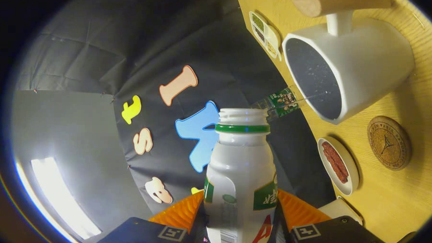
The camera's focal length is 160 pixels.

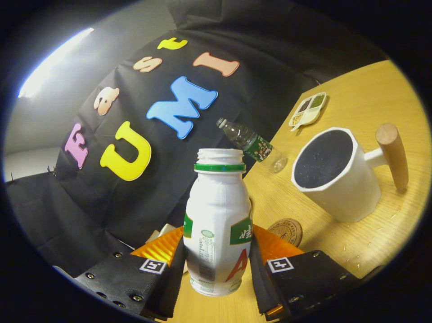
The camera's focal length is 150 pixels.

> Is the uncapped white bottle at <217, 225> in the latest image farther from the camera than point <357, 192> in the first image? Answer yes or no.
no
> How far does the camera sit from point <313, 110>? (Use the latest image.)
~38.9 cm
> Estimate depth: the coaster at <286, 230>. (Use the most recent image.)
~18.7 cm
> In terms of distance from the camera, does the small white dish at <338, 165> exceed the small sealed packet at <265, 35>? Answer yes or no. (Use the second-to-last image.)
no
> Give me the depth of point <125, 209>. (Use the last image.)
~69.7 cm
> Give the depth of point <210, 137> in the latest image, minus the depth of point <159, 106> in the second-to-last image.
-25.8 cm
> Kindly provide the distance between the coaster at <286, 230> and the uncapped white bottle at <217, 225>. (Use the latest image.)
~16.3 cm
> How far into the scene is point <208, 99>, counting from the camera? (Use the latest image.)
~76.8 cm
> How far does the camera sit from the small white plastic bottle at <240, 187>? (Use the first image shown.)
~9.2 cm
